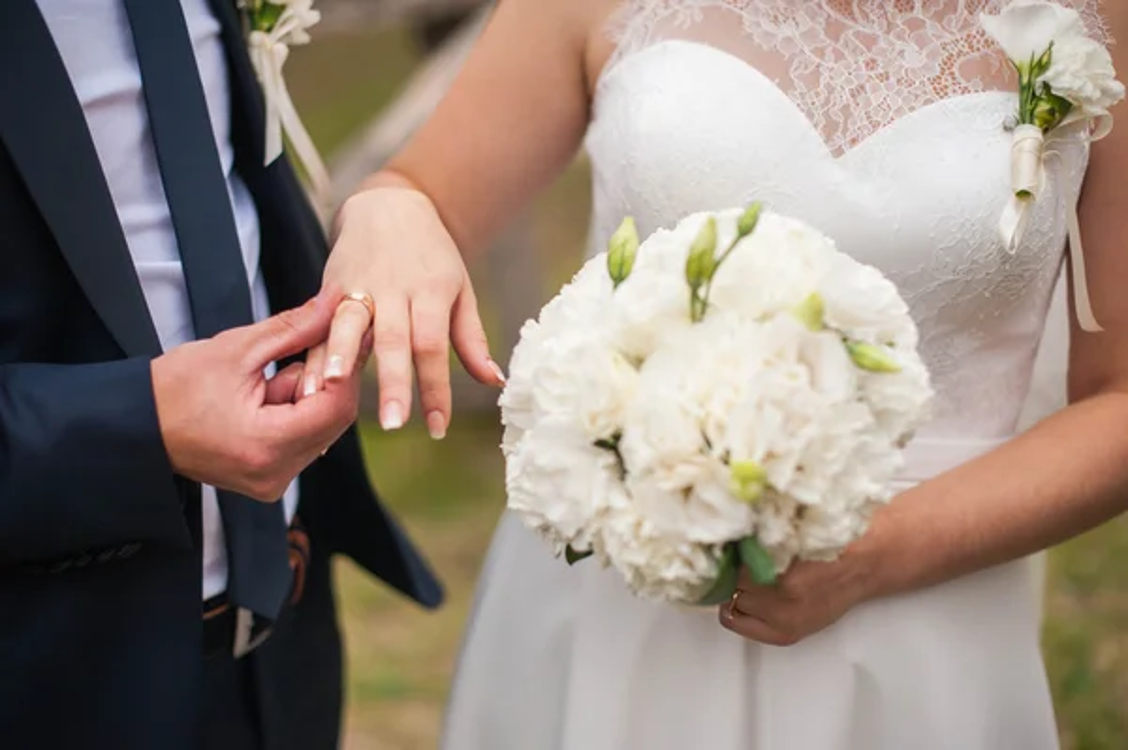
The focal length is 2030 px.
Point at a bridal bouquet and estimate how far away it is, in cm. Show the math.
Position in the image: (711, 405)
Endpoints: (508, 491), (910, 322)
Size in the image = √((910 − 508)² + (491 − 322)²) = 436 px
Actual size ≈ 25.0 cm
Distance from the camera = focal length × actual size / size in the image = 2030 × 25.0 / 436 = 116.4 cm
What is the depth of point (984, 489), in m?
1.437
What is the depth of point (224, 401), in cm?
129.3
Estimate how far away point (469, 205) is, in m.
1.558
